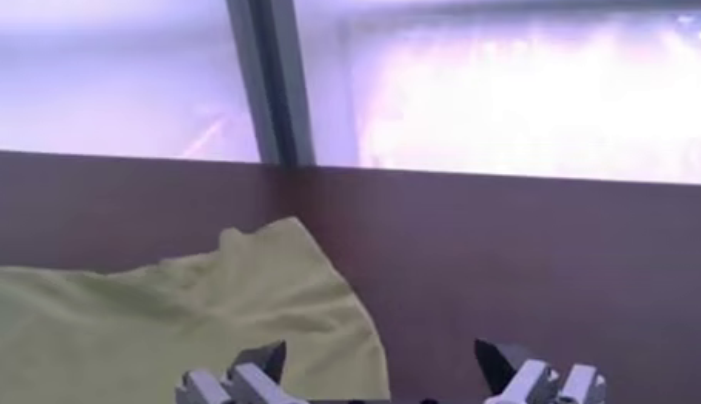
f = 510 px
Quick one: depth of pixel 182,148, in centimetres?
92.6 centimetres.
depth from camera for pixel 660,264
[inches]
17.5 inches.
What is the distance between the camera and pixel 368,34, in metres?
0.759 metres.
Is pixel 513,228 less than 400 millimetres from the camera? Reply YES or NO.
NO.
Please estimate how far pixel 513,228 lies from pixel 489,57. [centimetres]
32.3 centimetres.
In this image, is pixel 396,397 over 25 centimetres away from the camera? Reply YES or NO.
YES.
